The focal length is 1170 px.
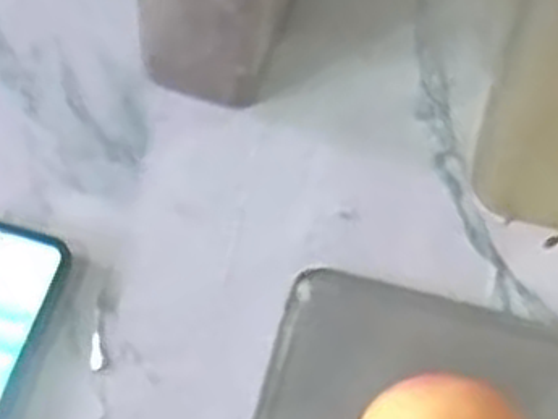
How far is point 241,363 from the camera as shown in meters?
0.614

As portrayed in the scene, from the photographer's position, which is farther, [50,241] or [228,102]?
[228,102]

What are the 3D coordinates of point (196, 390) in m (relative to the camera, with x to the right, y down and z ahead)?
(-0.043, 0.094, 0.606)

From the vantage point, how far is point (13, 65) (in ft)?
2.326

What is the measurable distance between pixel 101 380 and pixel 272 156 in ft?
0.561

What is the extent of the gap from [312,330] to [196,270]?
0.073 meters

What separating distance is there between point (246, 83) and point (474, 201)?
0.491 ft

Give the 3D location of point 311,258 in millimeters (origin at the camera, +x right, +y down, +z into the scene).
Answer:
(18, 27, 649)

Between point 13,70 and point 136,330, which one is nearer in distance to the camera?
point 136,330

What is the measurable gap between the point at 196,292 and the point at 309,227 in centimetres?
7.6

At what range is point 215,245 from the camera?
2.142ft

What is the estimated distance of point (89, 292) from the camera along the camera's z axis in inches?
24.61

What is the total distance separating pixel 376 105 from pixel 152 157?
0.447ft

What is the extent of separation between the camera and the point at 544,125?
2.144 feet

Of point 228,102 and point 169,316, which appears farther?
point 228,102

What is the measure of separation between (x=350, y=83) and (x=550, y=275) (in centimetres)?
16.6

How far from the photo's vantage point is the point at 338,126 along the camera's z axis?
27.41 inches

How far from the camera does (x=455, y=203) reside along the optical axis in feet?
2.207

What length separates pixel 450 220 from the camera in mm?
664

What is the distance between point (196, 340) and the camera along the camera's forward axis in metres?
0.620

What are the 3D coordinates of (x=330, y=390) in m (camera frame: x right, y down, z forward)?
(0.027, 0.093, 0.604)
